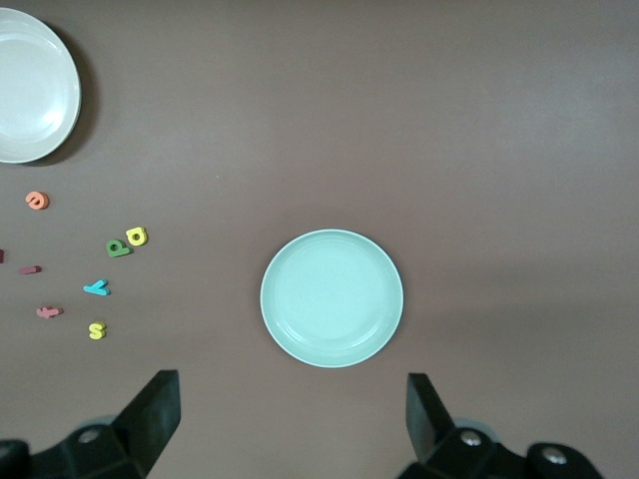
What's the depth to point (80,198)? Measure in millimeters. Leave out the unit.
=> 556
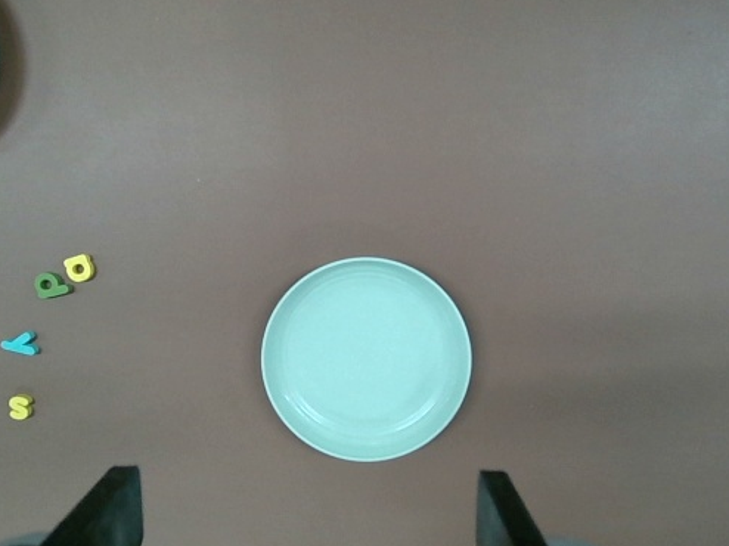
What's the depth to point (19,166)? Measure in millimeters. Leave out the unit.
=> 544
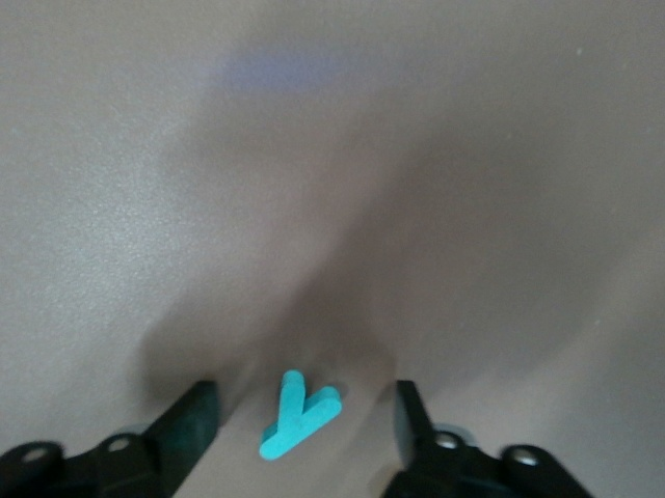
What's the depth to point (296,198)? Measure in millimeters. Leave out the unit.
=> 137
